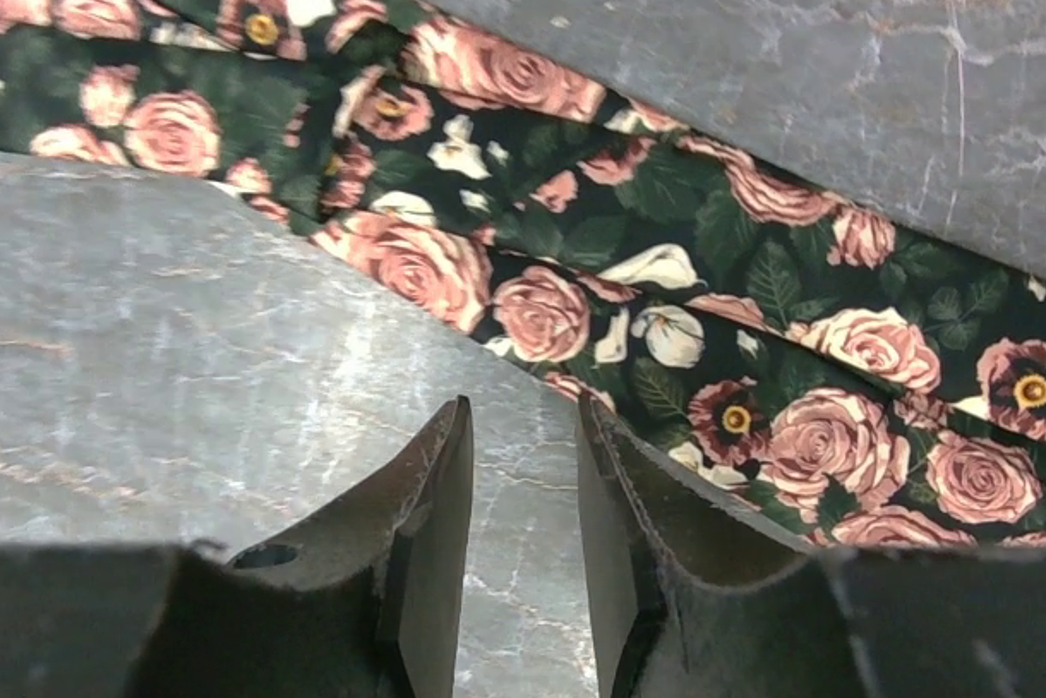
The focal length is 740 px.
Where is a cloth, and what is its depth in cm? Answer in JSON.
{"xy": [895, 388], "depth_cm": 16.5}
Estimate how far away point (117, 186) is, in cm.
19.7
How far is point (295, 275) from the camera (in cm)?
19.1
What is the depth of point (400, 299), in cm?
18.7
